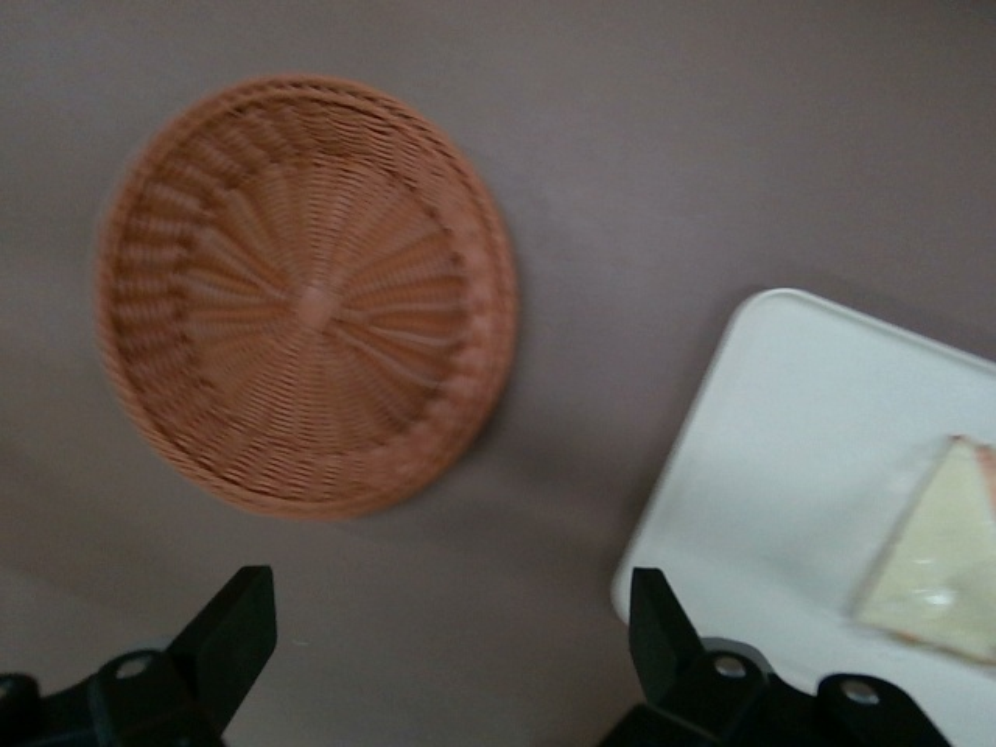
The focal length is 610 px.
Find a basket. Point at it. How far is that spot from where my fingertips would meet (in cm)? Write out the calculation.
Where the fingertips would meet: at (457, 575), depth ≈ 16.3 cm
Basket: at (302, 296), depth ≈ 43.9 cm
Forward = object depth - fingertip depth = 43.9 - 16.3 = 27.6 cm
Right of the fingertips ≈ -13.3 cm
Down from the fingertips ≈ -11.4 cm
Total distance = √(forward² + right² + down²) = √(27.6² + (-13.3)² + (-11.4)²) = 32.7 cm
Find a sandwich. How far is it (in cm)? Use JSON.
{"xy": [934, 553], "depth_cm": 41.2}
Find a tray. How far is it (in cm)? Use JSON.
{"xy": [777, 453], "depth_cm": 41.8}
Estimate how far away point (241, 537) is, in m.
0.478
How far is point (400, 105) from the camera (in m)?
0.374
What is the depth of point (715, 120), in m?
0.402
